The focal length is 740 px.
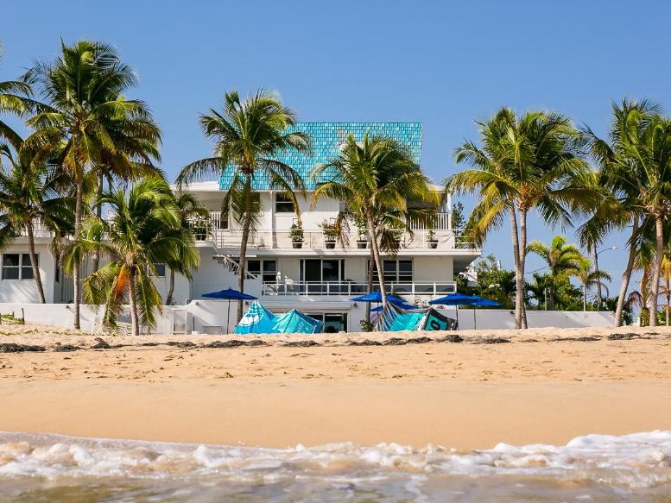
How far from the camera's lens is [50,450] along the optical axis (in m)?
5.10

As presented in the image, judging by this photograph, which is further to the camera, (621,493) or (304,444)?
(304,444)

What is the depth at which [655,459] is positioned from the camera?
503cm

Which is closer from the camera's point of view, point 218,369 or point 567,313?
point 218,369

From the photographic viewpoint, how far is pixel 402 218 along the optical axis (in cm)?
3288

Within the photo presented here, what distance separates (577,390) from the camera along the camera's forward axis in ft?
26.2

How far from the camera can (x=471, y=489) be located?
4256mm

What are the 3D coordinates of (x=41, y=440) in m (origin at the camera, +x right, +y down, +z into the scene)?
(-2.29, 1.47, 5.62)

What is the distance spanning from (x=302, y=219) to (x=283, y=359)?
25.0 m

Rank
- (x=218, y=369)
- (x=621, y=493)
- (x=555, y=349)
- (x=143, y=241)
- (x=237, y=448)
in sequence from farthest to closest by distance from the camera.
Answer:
(x=143, y=241)
(x=555, y=349)
(x=218, y=369)
(x=237, y=448)
(x=621, y=493)

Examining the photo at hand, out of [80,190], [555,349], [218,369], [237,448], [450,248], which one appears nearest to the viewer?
[237,448]

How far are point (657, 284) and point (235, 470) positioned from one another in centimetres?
2447

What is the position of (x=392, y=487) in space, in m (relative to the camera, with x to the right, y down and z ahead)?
(0.33, 1.38, 4.30)

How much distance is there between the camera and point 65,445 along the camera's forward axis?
5232mm

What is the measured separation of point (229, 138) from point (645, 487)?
23.9 metres

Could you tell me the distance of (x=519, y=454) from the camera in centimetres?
515

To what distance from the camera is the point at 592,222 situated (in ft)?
92.7

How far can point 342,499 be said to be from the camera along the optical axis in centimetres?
405

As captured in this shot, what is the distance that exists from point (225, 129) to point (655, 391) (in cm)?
2128

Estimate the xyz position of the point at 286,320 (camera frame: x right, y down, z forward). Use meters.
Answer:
(-1.53, 2.14, 22.81)

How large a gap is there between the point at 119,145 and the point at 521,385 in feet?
71.2

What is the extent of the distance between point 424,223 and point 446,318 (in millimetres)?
10582

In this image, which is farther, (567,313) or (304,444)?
(567,313)
